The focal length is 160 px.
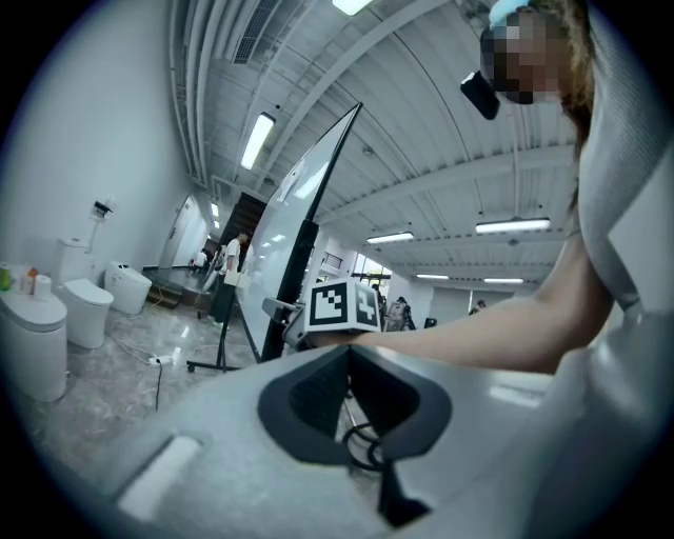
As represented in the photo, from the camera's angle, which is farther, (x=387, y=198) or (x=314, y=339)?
(x=387, y=198)

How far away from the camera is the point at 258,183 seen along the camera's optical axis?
8.712 feet

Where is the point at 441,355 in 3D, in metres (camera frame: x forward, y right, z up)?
(0.130, 0.099, -0.089)

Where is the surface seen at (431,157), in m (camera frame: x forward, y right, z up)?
(1.502, 1.049, 1.282)

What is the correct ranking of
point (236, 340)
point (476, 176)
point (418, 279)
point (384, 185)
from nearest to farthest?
point (476, 176), point (236, 340), point (384, 185), point (418, 279)

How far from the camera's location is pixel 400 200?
96.39 inches

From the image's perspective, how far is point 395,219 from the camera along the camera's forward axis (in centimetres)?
304.5

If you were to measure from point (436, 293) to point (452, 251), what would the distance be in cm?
208.2

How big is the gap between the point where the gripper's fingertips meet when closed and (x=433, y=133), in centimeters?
202.1

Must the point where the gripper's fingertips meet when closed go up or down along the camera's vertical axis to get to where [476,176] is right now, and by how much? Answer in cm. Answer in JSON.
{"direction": "up", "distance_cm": 107.0}

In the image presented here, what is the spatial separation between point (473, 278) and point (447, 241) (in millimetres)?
1807

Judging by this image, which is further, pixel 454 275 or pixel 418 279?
pixel 418 279

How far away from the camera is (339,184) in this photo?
8.196ft

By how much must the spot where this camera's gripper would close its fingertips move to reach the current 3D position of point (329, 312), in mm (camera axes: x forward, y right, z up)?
(64, -22, 2)

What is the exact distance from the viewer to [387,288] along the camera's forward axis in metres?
4.771

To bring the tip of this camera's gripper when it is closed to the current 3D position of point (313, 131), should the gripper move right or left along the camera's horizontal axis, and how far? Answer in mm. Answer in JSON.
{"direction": "left", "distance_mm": 354}

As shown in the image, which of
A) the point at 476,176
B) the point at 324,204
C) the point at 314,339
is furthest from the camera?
the point at 324,204

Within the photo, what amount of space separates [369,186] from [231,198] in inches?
135.91

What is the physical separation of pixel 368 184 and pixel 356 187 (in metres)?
0.223

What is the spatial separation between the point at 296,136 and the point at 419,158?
5.156 ft

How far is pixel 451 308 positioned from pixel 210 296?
6463mm

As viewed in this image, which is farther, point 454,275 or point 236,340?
point 454,275

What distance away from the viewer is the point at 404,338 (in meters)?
0.155

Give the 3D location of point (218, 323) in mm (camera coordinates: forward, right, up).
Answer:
(2052, -1942, -908)

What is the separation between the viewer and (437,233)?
119.21 inches

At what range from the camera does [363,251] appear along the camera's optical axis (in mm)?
4273

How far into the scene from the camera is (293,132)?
5.279 ft
